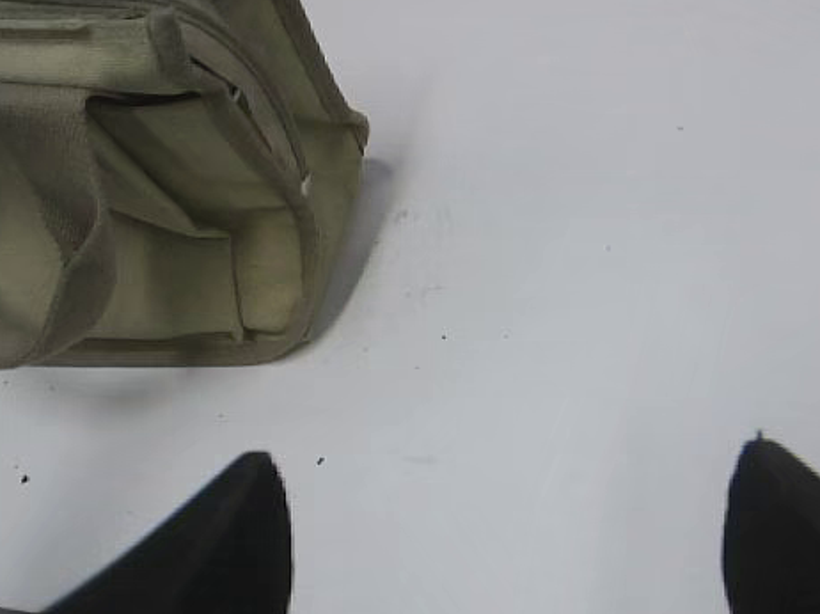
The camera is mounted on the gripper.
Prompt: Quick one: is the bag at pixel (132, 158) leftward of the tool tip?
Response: yes

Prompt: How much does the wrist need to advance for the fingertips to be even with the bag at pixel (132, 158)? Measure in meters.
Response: 0.243

